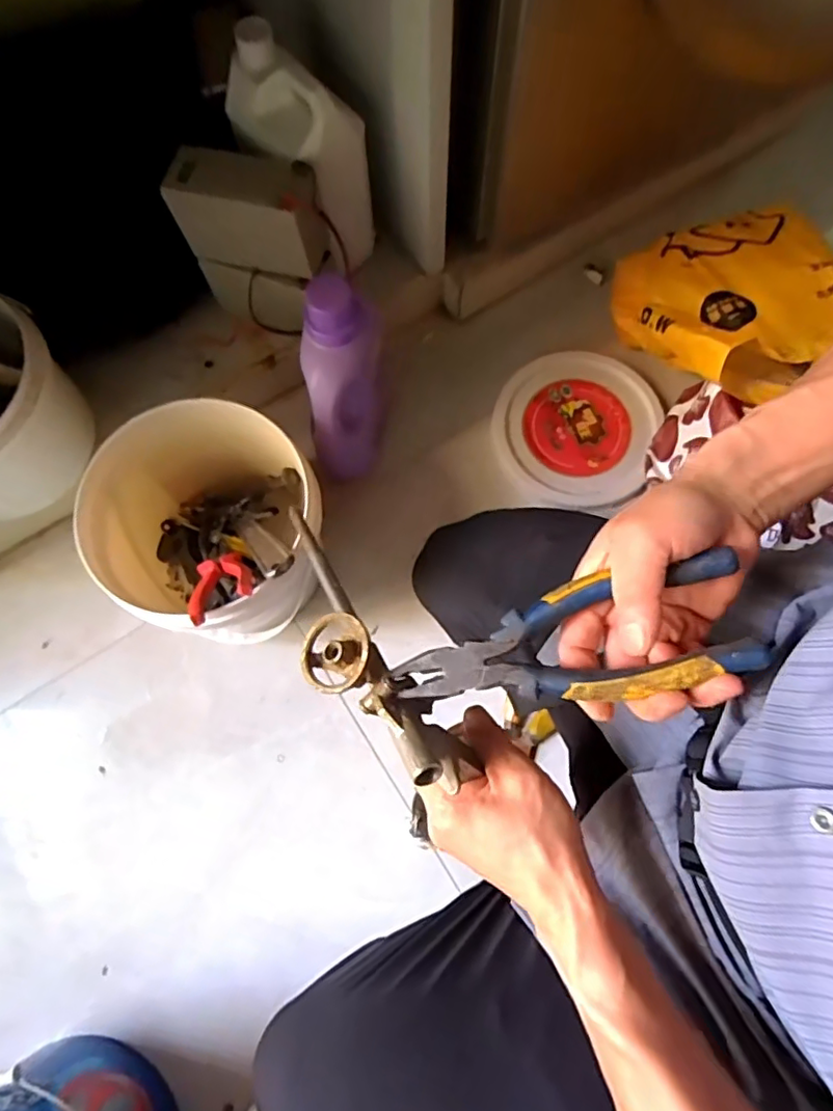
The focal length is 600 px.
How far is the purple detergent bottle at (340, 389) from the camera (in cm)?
65.7
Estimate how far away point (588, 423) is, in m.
0.765
